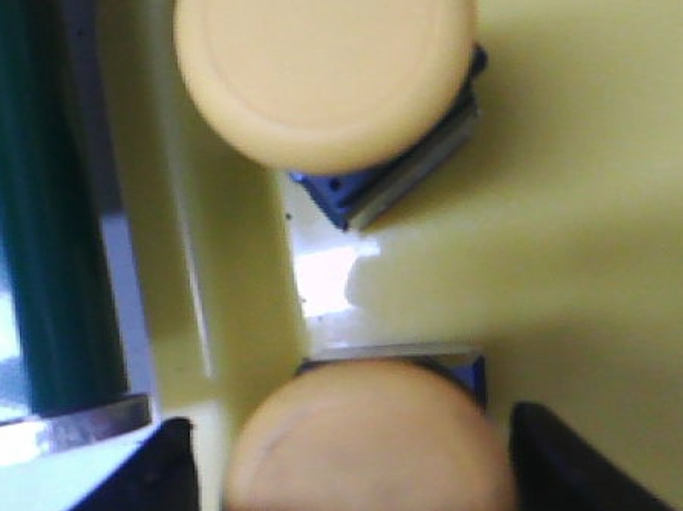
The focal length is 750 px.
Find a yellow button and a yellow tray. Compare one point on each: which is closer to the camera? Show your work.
Yellow button: pixel (326, 25), depth ~ 9.7 cm
Yellow tray: pixel (630, 236), depth ~ 16.5 cm
Depths: 9.7 < 16.5
Closer to the camera: yellow button
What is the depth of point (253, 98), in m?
0.098
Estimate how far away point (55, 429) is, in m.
0.107
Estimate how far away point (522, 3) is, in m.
0.169
